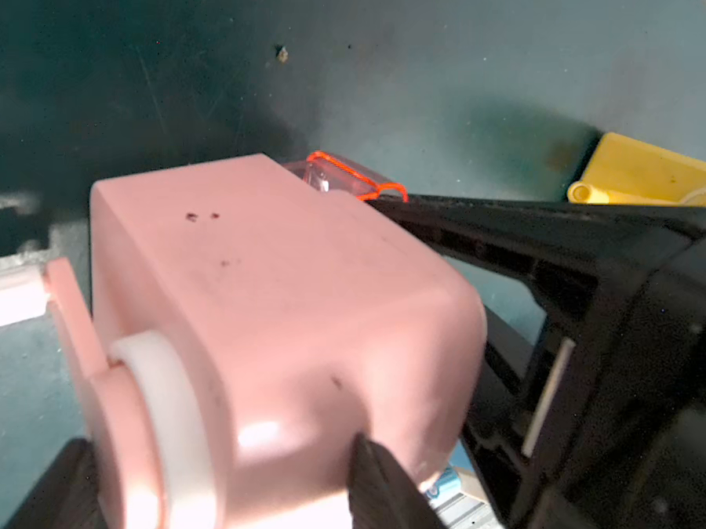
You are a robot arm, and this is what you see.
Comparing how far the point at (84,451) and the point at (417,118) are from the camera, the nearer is the point at (84,451).
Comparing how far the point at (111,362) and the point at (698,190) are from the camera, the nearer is the point at (111,362).
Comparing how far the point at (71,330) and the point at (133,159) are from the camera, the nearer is the point at (71,330).
